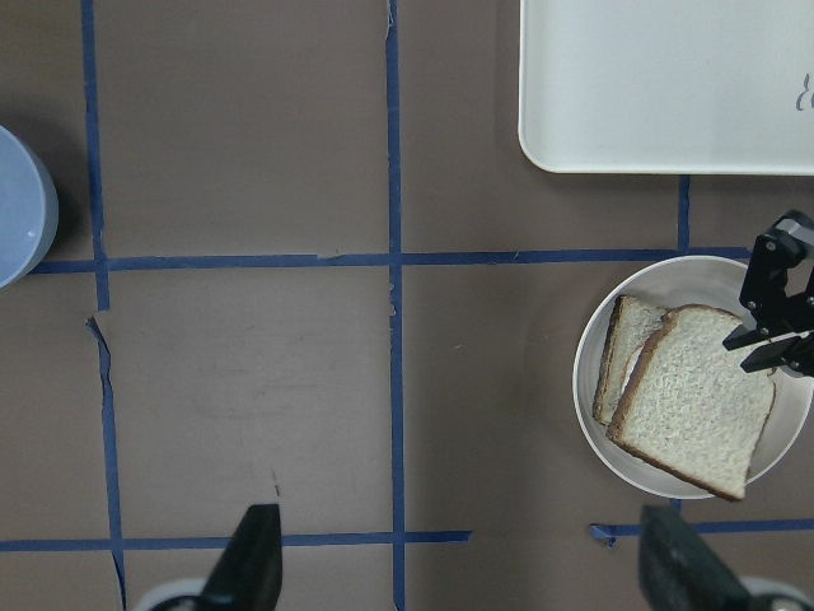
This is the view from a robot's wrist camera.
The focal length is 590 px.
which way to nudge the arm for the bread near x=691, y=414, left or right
right
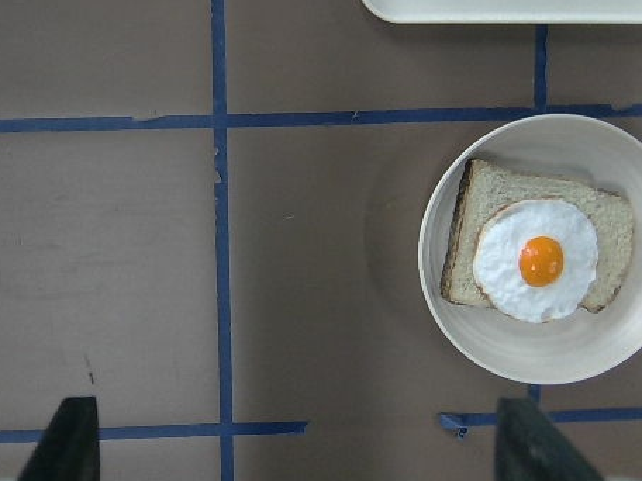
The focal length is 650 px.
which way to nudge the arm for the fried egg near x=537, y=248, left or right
right
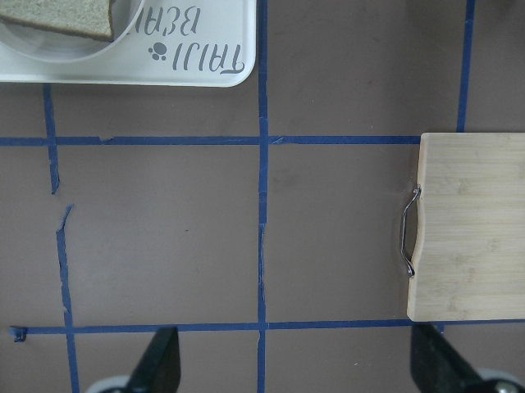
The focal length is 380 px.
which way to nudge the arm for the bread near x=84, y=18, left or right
left
